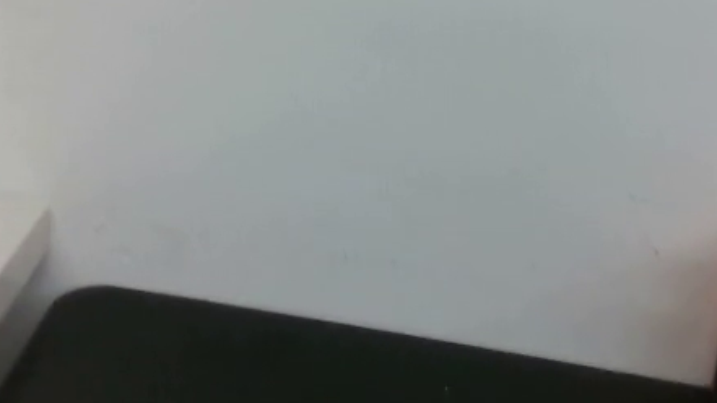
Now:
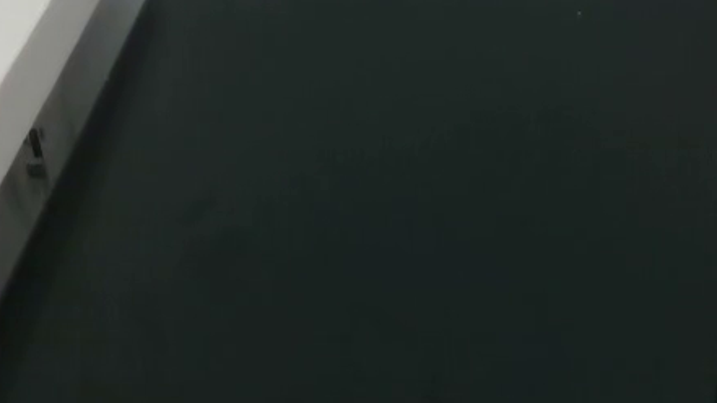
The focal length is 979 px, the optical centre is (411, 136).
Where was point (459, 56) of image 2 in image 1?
out of view
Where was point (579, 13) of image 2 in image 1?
[449, 390]
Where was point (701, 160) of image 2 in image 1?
out of view
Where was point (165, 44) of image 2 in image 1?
[53, 375]
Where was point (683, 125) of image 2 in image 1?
out of view
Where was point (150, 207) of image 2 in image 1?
out of view
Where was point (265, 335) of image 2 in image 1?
out of view
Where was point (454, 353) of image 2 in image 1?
out of view
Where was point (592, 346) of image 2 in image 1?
out of view
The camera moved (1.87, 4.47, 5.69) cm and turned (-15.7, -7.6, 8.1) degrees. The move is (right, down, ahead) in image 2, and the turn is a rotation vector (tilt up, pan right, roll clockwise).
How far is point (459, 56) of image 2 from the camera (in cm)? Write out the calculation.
Match in image 1: out of view, so can't triangulate
Depth ≈ 49.6 cm
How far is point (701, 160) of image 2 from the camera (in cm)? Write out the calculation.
Match in image 1: out of view, so can't triangulate
Depth ≈ 43.2 cm
